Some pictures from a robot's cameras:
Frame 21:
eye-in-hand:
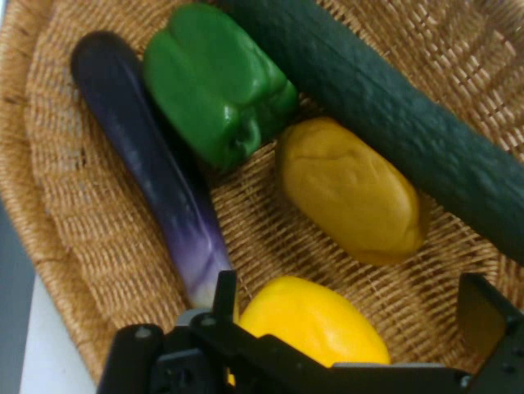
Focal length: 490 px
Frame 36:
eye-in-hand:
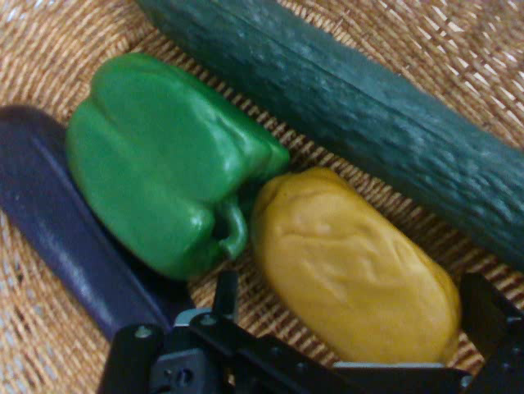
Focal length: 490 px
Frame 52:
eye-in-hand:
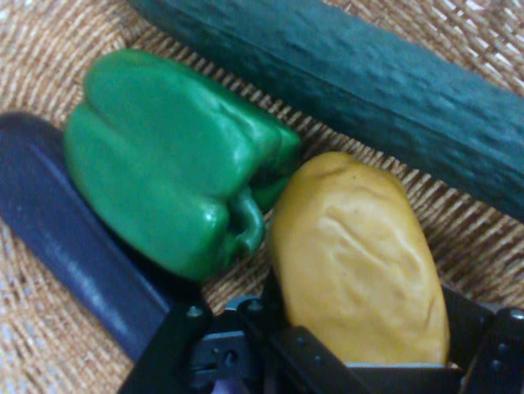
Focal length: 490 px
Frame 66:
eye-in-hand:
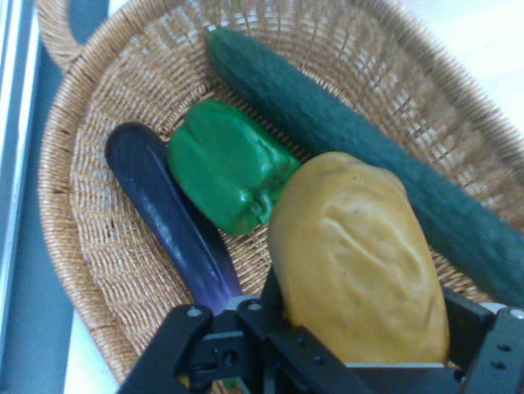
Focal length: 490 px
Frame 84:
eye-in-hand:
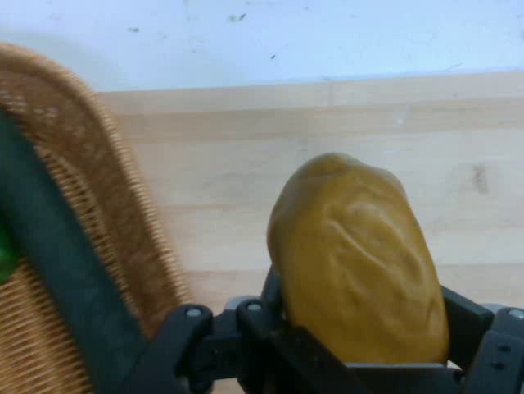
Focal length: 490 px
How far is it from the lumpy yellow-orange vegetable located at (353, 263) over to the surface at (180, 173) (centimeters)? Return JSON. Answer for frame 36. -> {"answer_cm": 6.9}
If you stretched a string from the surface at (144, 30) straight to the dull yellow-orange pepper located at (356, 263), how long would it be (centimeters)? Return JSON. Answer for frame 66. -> {"answer_cm": 25.7}
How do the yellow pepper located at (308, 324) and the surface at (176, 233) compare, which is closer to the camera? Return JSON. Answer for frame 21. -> {"answer": "yellow pepper located at (308, 324)"}
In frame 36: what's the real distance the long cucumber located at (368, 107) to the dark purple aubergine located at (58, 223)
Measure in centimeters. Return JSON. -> {"answer_cm": 13.1}
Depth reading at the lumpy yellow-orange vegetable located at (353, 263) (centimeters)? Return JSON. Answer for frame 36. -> {"answer_cm": 16.5}
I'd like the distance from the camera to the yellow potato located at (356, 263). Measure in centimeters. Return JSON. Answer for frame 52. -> {"answer_cm": 13.3}
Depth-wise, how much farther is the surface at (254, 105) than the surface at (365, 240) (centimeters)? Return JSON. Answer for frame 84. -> {"answer_cm": 24.6}
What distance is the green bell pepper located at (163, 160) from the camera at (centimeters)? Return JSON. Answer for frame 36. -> {"answer_cm": 18.2}
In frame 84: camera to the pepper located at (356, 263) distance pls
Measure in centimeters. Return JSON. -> {"answer_cm": 12.9}
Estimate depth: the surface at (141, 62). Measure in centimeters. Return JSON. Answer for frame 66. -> {"answer_cm": 34.1}
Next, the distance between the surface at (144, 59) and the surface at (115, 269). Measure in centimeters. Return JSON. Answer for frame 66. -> {"answer_cm": 14.5}
